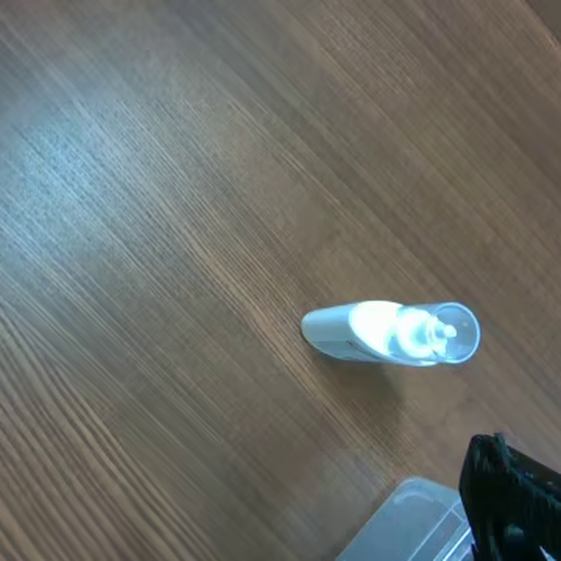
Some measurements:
how much to nudge the hand left or right for the white dropper bottle
(A) 0.085 m to the left
(B) 0.085 m to the right
(B)
What is the forward (approach-axis) distance from the jaw tips to the white dropper bottle?
(A) 0.171 m
(B) 0.054 m
(C) 0.304 m
(D) 0.096 m
(A)
